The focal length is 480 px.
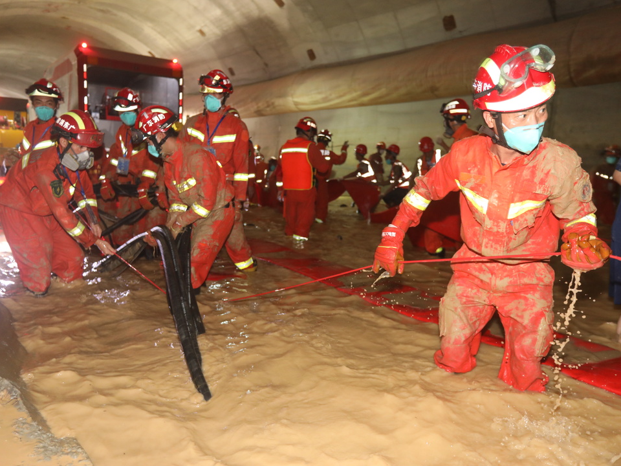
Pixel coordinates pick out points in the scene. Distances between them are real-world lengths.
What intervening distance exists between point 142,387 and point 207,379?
0.40 metres

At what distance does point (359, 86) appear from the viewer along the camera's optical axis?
12239mm

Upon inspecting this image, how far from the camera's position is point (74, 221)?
4.54 m

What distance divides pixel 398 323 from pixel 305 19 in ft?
39.0

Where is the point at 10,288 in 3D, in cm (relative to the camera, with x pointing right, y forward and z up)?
(-314, 499, -58)

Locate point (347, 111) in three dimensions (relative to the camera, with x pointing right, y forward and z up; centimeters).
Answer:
(112, 1489, 372)

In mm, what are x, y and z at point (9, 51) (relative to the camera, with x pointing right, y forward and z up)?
(-12304, 19456, 7413)

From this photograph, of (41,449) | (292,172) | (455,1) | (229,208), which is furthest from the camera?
(455,1)

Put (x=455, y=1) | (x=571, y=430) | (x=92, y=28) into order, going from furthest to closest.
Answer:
(x=92, y=28)
(x=455, y=1)
(x=571, y=430)

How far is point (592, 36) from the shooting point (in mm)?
7714

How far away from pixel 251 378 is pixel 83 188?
3160mm

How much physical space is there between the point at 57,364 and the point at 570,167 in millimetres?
3315

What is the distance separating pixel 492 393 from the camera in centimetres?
287

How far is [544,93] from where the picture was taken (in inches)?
97.8

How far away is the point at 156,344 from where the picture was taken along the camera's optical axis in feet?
11.6

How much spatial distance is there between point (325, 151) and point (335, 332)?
6.99 m

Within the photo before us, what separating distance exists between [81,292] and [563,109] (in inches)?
363

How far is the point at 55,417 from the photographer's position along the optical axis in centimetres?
247

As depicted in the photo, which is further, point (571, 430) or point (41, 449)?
point (571, 430)

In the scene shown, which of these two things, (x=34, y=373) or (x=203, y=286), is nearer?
(x=34, y=373)

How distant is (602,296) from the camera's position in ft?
16.8

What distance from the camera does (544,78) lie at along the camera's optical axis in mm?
2479

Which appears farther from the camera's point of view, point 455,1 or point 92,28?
point 92,28
